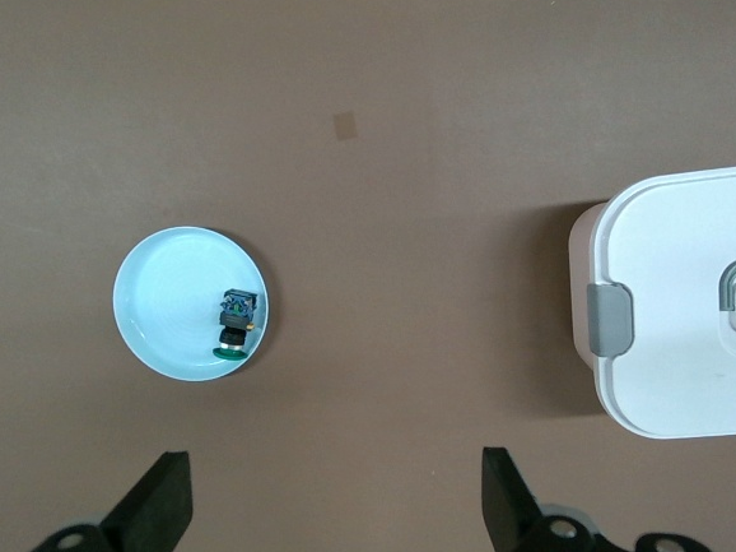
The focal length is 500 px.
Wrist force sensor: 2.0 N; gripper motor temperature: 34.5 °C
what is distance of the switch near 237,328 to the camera approximately 22.7 inches
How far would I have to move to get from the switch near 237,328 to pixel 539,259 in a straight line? approximately 14.2 inches
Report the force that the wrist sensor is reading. The wrist force sensor reads 2.0 N.
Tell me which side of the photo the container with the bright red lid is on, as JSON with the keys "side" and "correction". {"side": "right", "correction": "The container's lid is white, not bright red."}
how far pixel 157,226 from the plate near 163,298 approximately 3.4 inches
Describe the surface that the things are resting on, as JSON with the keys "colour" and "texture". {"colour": "brownish grey", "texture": "mostly plain and smooth"}
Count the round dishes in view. Just one
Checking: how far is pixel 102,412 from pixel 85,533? approximately 23.4 inches
